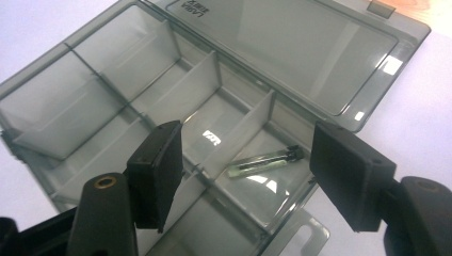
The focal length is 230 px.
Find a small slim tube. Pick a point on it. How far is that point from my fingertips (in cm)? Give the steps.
Where the fingertips would meet: at (243, 141), depth ~ 11.2 cm
Small slim tube: at (263, 159), depth ~ 16.0 cm
Ahead = object depth - fingertip depth = 16.0 - 11.2 = 4.8 cm
Right of the fingertips ~ 1.7 cm
Down from the fingertips ~ 1.5 cm
Distance = sqrt(ahead**2 + right**2 + down**2) = sqrt(4.8**2 + 1.7**2 + 1.5**2) = 5.3 cm
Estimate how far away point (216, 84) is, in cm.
18.2
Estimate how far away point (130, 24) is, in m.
0.20
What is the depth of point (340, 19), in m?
0.20
